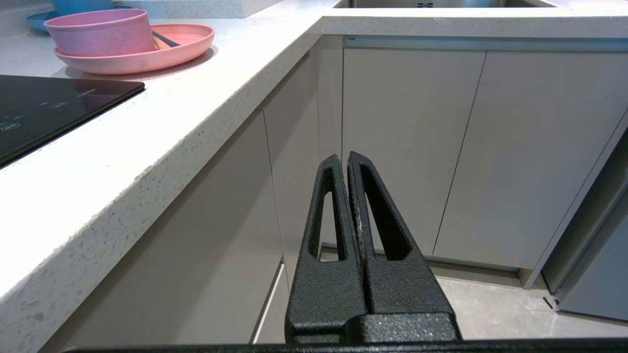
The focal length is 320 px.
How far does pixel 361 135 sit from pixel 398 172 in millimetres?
157

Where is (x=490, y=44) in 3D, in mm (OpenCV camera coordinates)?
(381, -291, 667)

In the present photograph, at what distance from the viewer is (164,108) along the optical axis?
0.30m

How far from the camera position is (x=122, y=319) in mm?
237

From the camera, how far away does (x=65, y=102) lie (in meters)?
0.30

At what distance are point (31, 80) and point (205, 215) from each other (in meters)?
0.26

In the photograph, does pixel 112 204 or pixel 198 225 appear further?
pixel 198 225

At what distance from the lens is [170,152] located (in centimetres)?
23.8

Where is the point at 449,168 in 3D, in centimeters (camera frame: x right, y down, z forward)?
(37.2, -3.5, 85.7)

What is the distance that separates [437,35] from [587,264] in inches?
29.61

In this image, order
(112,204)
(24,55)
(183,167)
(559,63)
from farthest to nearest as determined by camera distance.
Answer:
(559,63), (24,55), (183,167), (112,204)

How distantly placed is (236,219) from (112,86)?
20.8 cm

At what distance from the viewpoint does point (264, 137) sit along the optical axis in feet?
1.59

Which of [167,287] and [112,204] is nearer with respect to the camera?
[112,204]

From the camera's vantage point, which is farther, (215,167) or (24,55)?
(24,55)

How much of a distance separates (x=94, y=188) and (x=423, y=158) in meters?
0.79

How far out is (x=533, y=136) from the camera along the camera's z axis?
0.76 meters

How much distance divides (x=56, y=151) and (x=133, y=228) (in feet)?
0.31

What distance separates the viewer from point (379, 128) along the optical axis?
0.83 meters

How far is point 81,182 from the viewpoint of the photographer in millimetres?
205

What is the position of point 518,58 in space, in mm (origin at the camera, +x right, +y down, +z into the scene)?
(442, -265, 670)

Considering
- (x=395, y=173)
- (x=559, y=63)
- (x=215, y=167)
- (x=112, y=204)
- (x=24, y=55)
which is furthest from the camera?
(x=395, y=173)

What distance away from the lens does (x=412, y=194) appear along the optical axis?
3.052ft
